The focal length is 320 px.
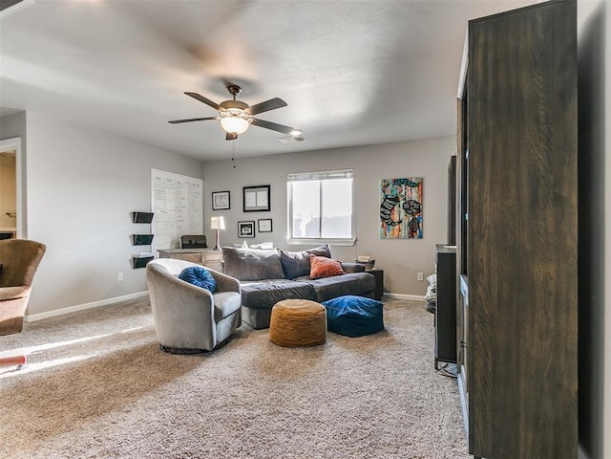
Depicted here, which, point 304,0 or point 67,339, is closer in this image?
point 304,0

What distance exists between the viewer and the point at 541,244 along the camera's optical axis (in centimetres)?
126

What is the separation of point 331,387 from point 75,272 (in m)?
3.89

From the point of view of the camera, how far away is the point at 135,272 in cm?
518

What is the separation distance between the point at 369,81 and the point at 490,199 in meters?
2.09

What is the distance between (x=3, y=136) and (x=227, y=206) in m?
3.36

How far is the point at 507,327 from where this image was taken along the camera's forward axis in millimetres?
1298

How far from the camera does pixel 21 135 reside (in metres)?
3.82

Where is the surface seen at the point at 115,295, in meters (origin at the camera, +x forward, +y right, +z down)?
(4.88, -2.88, 1.01)

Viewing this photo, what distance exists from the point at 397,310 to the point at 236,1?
3853mm

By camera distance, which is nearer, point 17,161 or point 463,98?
point 463,98

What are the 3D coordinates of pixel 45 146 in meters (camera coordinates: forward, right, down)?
(3.98, -3.22, -1.02)

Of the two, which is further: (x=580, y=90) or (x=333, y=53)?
(x=333, y=53)

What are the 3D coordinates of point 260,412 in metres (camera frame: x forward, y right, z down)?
(1.91, -0.27, 1.09)

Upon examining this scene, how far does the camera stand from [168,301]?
284 cm

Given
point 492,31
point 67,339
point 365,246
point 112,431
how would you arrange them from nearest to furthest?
point 492,31
point 112,431
point 67,339
point 365,246

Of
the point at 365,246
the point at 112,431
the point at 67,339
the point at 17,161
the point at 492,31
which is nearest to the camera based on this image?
the point at 492,31

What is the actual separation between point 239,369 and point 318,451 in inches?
43.5

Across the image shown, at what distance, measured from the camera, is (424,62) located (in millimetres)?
2643

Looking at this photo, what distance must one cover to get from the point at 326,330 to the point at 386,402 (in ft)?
4.64

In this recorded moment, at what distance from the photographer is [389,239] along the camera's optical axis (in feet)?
17.1

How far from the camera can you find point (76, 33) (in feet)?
7.39

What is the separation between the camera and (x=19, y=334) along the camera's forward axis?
335cm
